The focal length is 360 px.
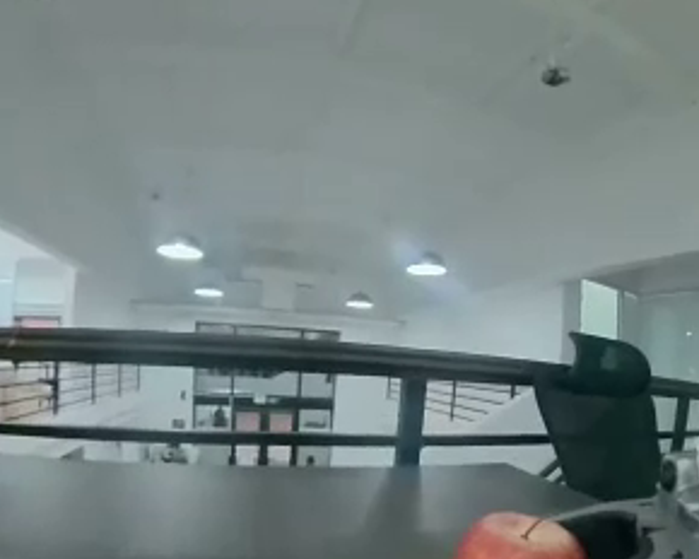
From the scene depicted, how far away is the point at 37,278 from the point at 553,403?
622.9cm

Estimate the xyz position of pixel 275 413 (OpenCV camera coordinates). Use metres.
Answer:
(-1.728, 3.059, 7.936)

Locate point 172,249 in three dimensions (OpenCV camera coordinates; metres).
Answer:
(-2.018, -0.424, 4.055)

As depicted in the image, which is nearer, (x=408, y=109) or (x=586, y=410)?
(x=586, y=410)

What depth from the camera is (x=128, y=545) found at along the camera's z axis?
0.956 feet

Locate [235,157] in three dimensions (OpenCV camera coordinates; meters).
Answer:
(-1.345, -1.513, 4.421)

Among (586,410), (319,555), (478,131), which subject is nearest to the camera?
(319,555)

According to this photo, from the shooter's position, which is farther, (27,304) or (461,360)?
(27,304)

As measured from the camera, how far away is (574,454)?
0.751 m

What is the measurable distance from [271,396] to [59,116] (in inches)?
265.03

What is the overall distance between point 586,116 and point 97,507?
4.569 m

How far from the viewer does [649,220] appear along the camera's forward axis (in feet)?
10.391

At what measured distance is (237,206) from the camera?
542.8 cm

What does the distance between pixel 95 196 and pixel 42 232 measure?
37.81 inches

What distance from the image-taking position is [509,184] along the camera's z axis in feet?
15.527

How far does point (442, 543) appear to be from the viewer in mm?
376

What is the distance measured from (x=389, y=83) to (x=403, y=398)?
131.41 inches

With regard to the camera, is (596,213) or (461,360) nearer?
(461,360)

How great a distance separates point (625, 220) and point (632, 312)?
2.215 meters

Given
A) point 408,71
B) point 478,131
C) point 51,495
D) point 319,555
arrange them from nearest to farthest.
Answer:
point 319,555 < point 51,495 < point 408,71 < point 478,131

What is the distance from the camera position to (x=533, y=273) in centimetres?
450.5

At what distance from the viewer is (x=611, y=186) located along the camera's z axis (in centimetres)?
354.2

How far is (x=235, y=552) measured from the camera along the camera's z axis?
31.5 cm
